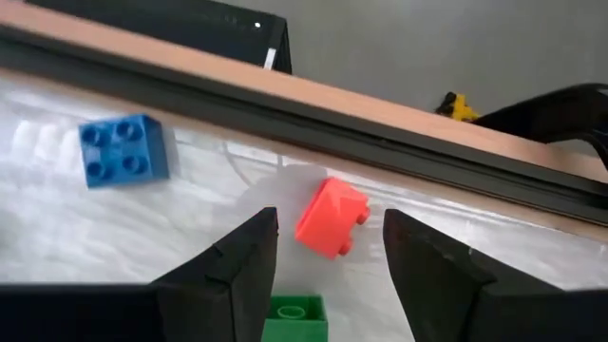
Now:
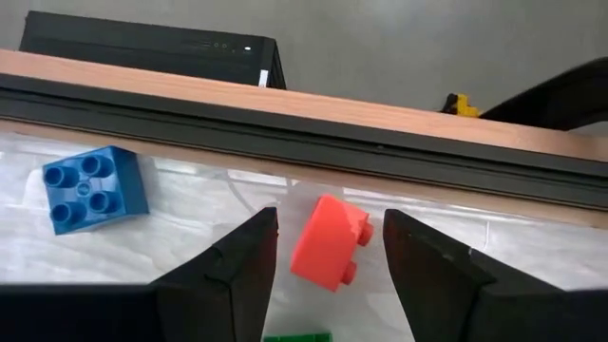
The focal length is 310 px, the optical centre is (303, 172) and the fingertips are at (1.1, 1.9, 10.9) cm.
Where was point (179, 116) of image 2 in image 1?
[203, 92]
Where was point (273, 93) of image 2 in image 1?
[288, 80]
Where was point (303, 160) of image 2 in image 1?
[312, 144]
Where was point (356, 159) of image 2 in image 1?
[360, 149]
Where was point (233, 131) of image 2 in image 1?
[252, 112]
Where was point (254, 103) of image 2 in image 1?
[272, 87]
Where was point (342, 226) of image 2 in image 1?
[342, 207]
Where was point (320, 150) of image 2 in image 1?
[329, 137]
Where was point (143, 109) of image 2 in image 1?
[170, 82]
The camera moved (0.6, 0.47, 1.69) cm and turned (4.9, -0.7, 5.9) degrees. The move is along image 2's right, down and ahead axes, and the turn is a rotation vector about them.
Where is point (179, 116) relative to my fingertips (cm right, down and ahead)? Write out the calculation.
Same point in image 1: (203, 92)
Lens distortion: small
Without the rotation = (203, 92) rotated by (-4.9, 0.7, -5.9) degrees = (203, 130)
Parallax in x = 203 - 179 = 24 px
Pixels from centre = 203 - 303 = -100 px
Depth = (focal length × move right - pixels from centre × move ahead) / parallax = (310 × 0.6 - (-100) × 1.69) / 24 = (186 - (-169)) / 24 = 355 / 24 = 14.8 cm
Right of the camera = (x - centre x) × depth / focal length = (179 - 303) × 14.8 / 310 = -5.9 cm
Down from the camera = (y - centre y) × depth / focal length = (116 - 172) × 14.8 / 310 = -2.7 cm
From the fingertips = (right, down, depth) - fingertips = (-5.9, -2.7, 14.8) - (1.1, 1.9, 10.9) = (-7.0, -4.6, 3.9) cm
Is that point where the fingertips would close? no
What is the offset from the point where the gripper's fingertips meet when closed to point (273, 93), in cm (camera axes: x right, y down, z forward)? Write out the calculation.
Same point in image 1: (288, 80)
Lens distortion: small
Without the rotation = (288, 80) rotated by (-4.9, 0.7, -5.9) degrees = (284, 110)
Parallax in y = 110 - 93 = 17 px
Pixels from centre = 110 - 172 = -62 px
Depth = (focal length × move down - pixels from centre × move ahead) / parallax = (310 × 0.47 - (-62) × 1.69) / 17 = (145.7 - (-104.78)) / 17 = 250.48 / 17 = 14.7 cm
Right of the camera = (x - centre x) × depth / focal length = (273 - 303) × 14.7 / 310 = -1.4 cm
Down from the camera = (y - centre y) × depth / focal length = (93 - 172) × 14.7 / 310 = -3.7 cm
From the fingertips = (right, down, depth) - fingertips = (-1.4, -3.7, 14.7) - (1.1, 1.9, 10.9) = (-2.5, -5.6, 3.8) cm
Is that point where the fingertips would close? no
